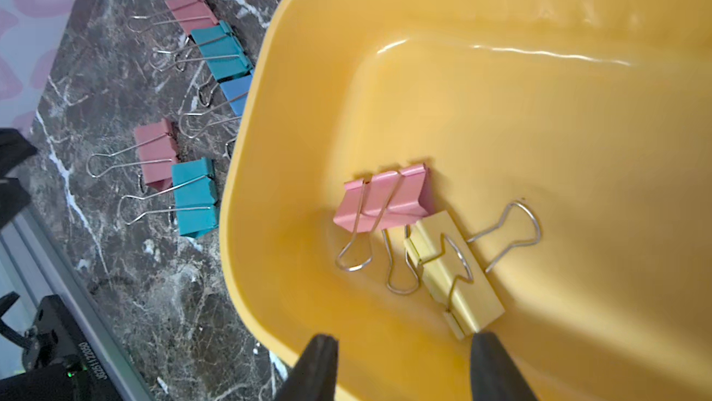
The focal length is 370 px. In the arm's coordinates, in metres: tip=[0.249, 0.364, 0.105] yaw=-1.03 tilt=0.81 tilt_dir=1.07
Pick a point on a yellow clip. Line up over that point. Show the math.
Yellow clip: pixel (436, 244)
Spot straight below the gripper: (477, 307)
Offset right in the image ~ -0.018 m
Offset up in the image ~ 0.024 m
Image right, in the arm's axes = (cos(yaw), sin(yaw)) = (cos(-1.03), sin(-1.03)) = (0.515, -0.857)
Image up, in the arm's axes = (-sin(yaw), cos(yaw)) = (0.857, 0.515)
Move = offset right * image right + offset up * image up = -0.018 * (0.515, -0.857) + 0.024 * (0.857, 0.515) = (0.011, 0.028) m
Target = tip + move = (0.249, 0.364) + (0.011, 0.028) = (0.260, 0.392) m
Length of the move = sqrt(0.011**2 + 0.028**2) = 0.030 m
Lined up already (within 0.02 m)? 0.030 >= 0.02, so no
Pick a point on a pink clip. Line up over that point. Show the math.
Pink clip: pixel (410, 203)
Spot straight below the gripper: (477, 307)
Offset right in the image ~ -0.029 m
Offset up in the image ~ 0.041 m
Image right, in the arm's axes = (cos(yaw), sin(yaw)) = (cos(-1.03), sin(-1.03)) = (0.515, -0.857)
Image up, in the arm's axes = (-sin(yaw), cos(yaw)) = (0.857, 0.515)
Move = offset right * image right + offset up * image up = -0.029 * (0.515, -0.857) + 0.041 * (0.857, 0.515) = (0.020, 0.046) m
Target = tip + move = (0.249, 0.364) + (0.020, 0.046) = (0.269, 0.410) m
Length of the move = sqrt(0.020**2 + 0.046**2) = 0.050 m
Lined up already (within 0.02 m)? 0.050 >= 0.02, so no
